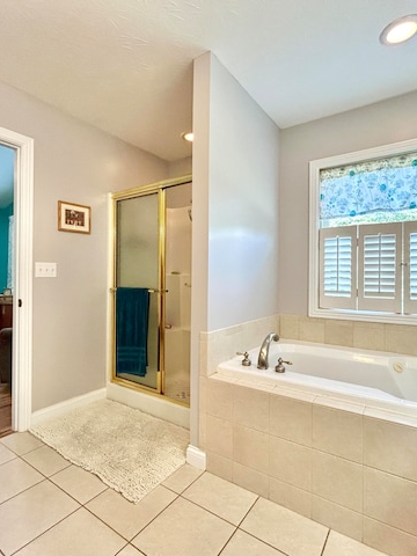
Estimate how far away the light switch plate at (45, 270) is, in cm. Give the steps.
Endpoints: (34, 269), (57, 269)
Real size ≈ 17.7 cm
Size in pixels = 57 − 34 = 23 px
Focal length ≈ 280 px
Distance = focal length × real size ÷ size in pixels = 280 × 17.7 ÷ 23 = 215.5 cm
